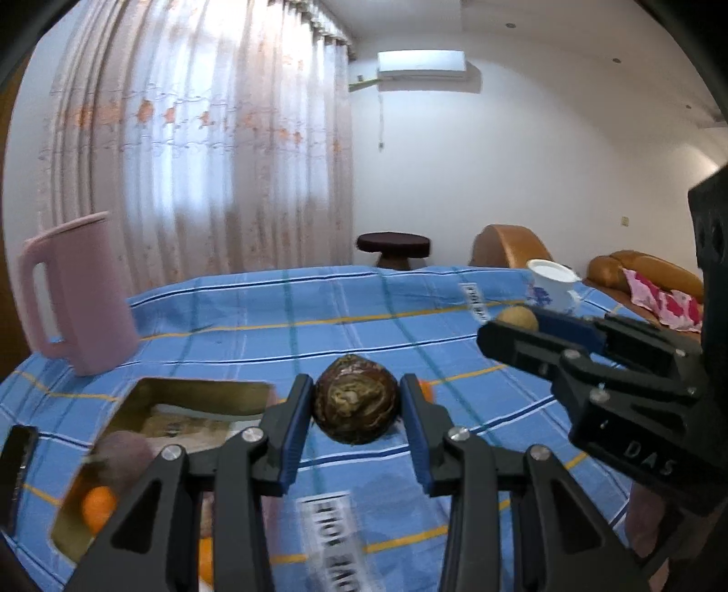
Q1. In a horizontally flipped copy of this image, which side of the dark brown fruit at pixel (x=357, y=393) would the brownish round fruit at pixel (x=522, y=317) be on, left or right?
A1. left

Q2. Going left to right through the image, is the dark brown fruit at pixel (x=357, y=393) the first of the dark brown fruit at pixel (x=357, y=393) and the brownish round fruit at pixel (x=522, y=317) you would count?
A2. yes

